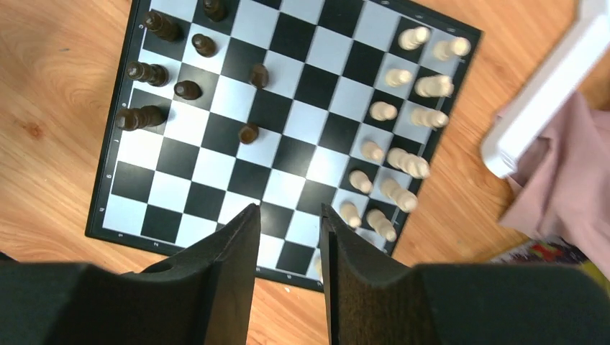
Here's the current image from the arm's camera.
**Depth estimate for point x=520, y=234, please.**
338 millimeters

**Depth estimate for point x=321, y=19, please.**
253 millimeters

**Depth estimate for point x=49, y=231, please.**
286 millimeters

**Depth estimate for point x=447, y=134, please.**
303 millimeters

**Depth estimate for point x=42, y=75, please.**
256 millimeters

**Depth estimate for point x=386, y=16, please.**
258 millimeters

